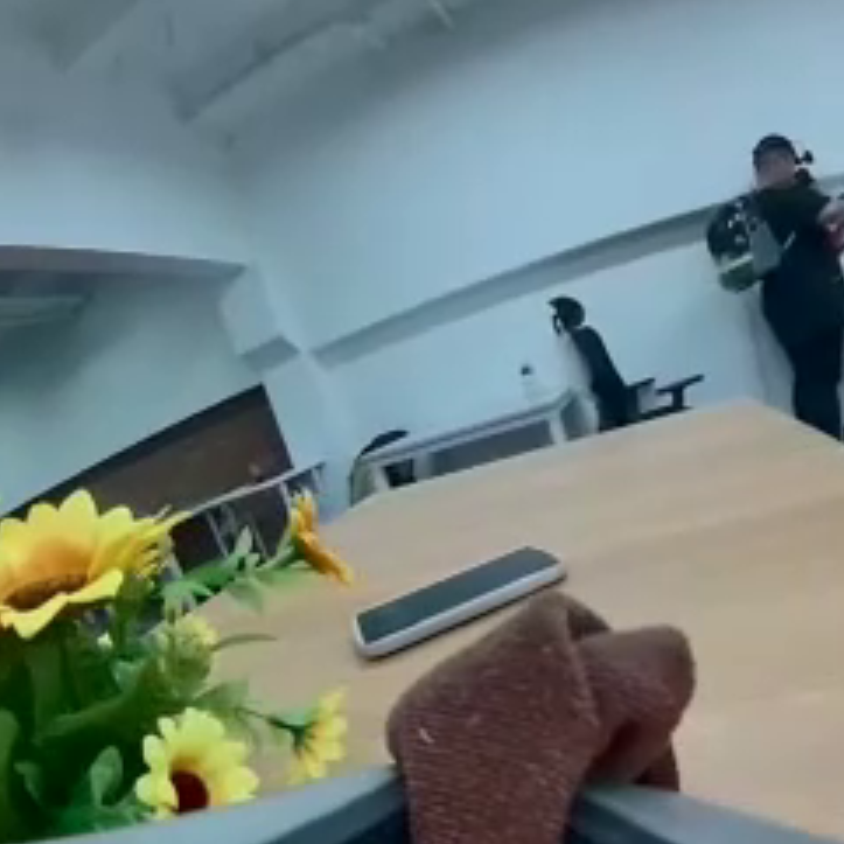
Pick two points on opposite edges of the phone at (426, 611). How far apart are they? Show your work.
Physical size: about 16.9 cm
Edges: (356, 640), (555, 560)
Size in pixels = sqrt((555 - 356)^2 + (640 - 560)^2) = 214 px
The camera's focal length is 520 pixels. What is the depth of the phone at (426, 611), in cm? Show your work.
Depth = focal length * physical size / size in pixels = 520 * 16.9 / 214 = 41.1 cm
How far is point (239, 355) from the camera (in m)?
3.255
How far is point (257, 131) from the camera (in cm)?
287.7
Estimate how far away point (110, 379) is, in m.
3.872
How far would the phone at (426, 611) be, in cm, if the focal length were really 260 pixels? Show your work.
Depth = focal length * physical size / size in pixels = 260 * 16.9 / 214 = 20.5 cm
